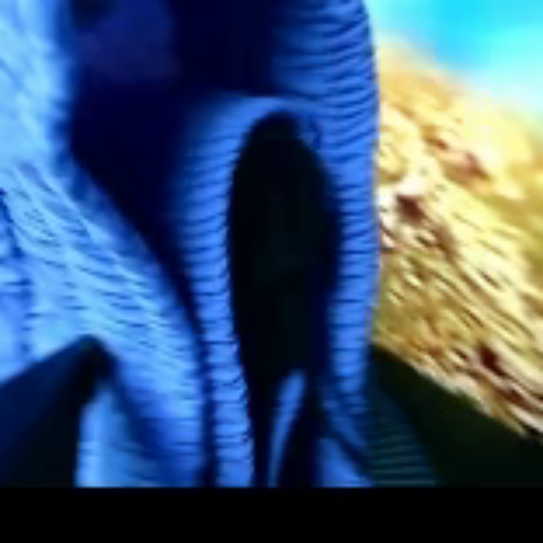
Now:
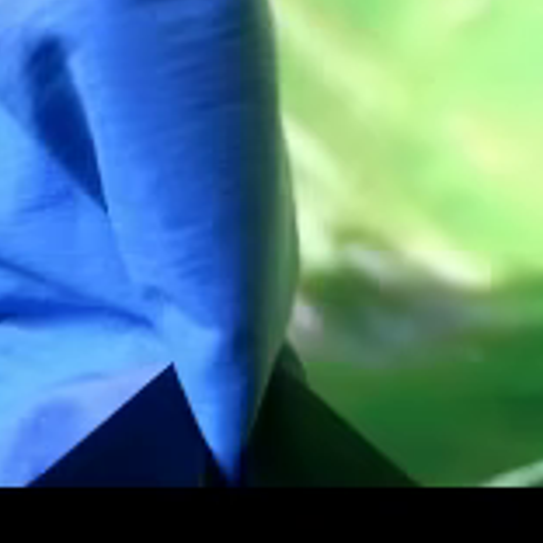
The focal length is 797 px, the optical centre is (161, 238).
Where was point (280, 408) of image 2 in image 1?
on the gripper
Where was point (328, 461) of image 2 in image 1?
on the gripper
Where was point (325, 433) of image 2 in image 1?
on the gripper
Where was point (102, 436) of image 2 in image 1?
on the gripper
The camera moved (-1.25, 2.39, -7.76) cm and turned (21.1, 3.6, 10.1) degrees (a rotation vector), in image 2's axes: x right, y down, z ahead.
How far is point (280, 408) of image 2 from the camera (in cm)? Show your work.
Match in image 1: it moves with the camera, so can't triangulate
Estimated depth ~ 12.8 cm
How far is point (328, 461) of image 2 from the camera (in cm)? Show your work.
Match in image 1: it moves with the camera, so can't triangulate
Estimated depth ~ 11.0 cm
